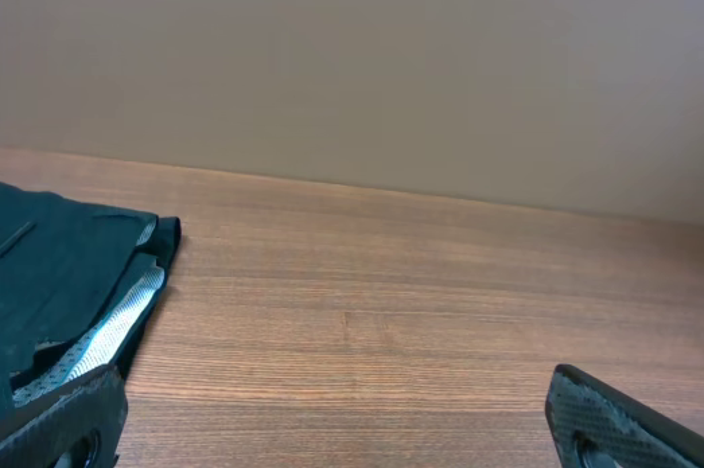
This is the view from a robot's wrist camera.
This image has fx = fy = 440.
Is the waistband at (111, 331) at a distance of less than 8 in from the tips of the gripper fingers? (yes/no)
No.
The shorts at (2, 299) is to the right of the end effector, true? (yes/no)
No.
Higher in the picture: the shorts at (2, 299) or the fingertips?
The shorts at (2, 299).
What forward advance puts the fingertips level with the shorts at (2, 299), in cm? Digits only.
17.4
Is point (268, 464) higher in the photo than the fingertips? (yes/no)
No.
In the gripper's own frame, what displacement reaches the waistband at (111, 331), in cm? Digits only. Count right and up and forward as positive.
-15.7, -12.0, 16.6
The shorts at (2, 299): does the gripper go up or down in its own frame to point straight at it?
down
